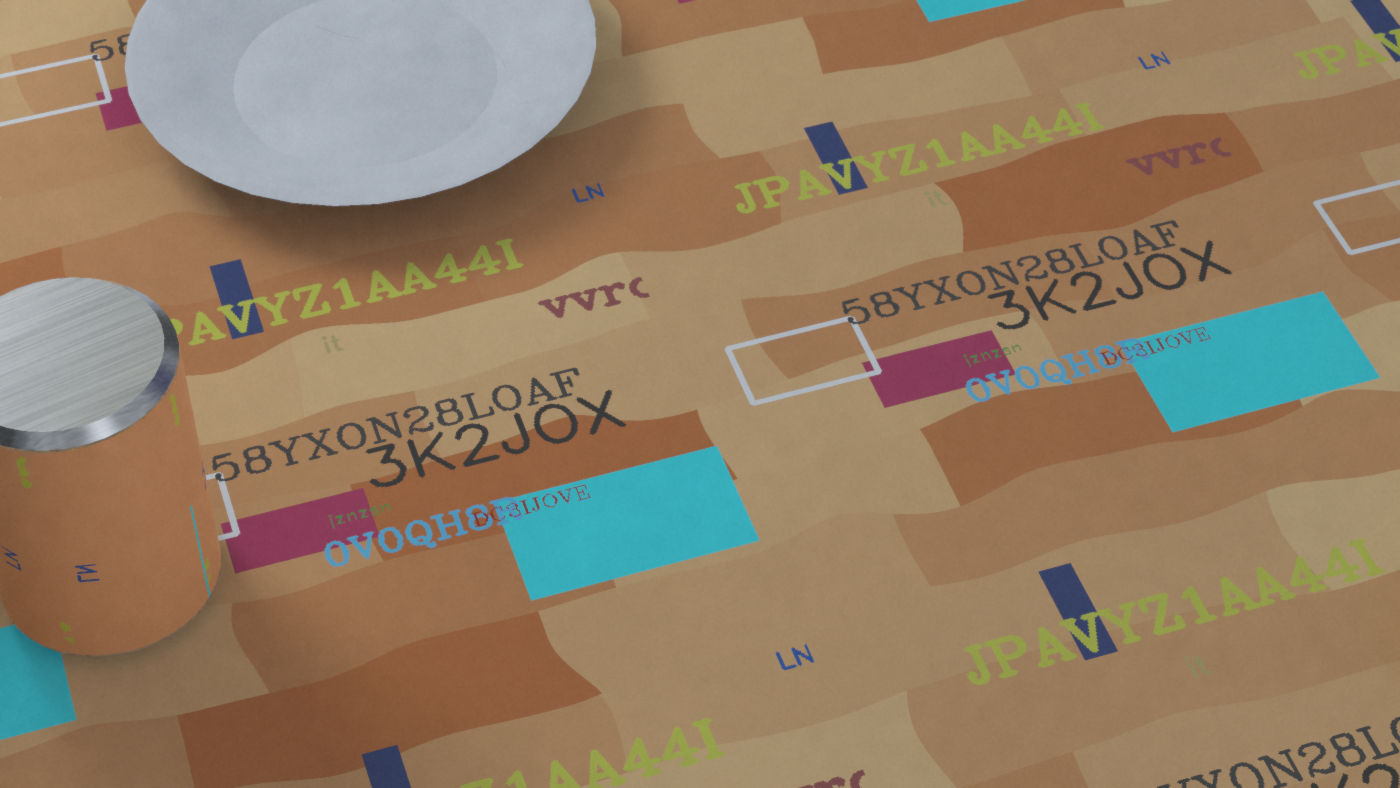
**Question:** Please tell me the depth of the plate at pixel (x=355, y=90) as seen from the camera. In mm, please. Digits only.
**Answer:** 1163

**Question:** How far off is the can at pixel (x=99, y=471) from whoever took this picture (mm)? Digits only.
**Answer:** 912

**Question:** Range to the surface at (x=105, y=277) (mm)? Digits only.
**Answer:** 1100

**Question:** Range to the surface at (x=1041, y=94) (mm)? Digits only.
**Answer:** 1164

**Question:** What's the straight distance from the plate at pixel (x=355, y=90) over to the can at pixel (x=99, y=471) (mm)? Digits only.
**Answer:** 293

**Question:** Report the depth value at the surface at (x=1041, y=413). In mm, please. Digits only.
**Answer:** 1049

**Question:** What is the depth value of the surface at (x=351, y=0) (mm)? Digits only.
**Answer:** 1200

**Question:** If I'm looking through this camera, how far away is the surface at (x=221, y=363) (mm)? Digits only.
**Answer:** 1070

